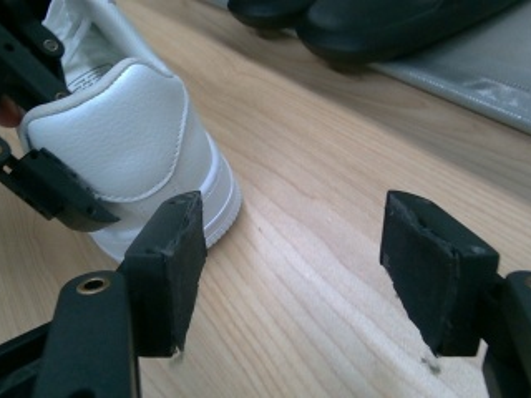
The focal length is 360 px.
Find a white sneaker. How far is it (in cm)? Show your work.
Location: (121, 130)
Endpoints: (72, 168), (183, 84)
Apparent size = √((183 - 72)² + (168 - 84)²) = 139 px
Real size ≈ 5.4 cm
Depth = focal length × real size / apparent size = 360 × 5.4 / 139 = 14.0 cm
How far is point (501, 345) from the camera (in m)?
0.066
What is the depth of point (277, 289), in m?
0.173
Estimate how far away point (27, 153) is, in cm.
13.3
